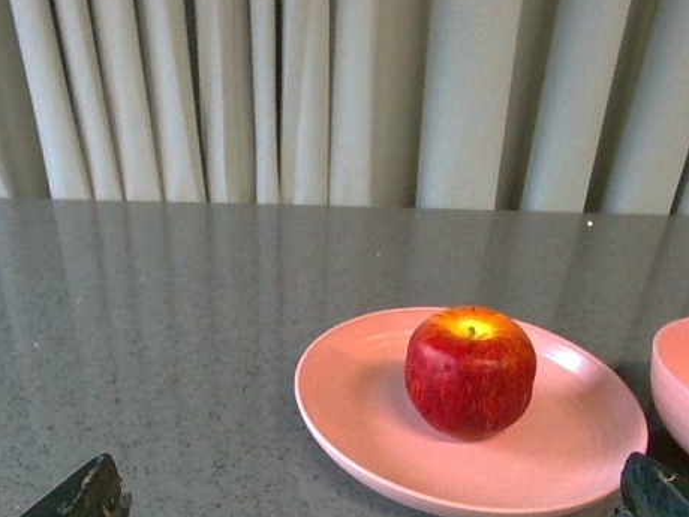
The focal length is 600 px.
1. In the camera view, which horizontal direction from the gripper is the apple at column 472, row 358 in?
Right.
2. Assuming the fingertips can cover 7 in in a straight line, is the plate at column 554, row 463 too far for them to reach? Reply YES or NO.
YES.
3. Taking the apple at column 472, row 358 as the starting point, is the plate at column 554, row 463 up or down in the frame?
Down.
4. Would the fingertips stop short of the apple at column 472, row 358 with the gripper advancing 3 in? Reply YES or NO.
YES.
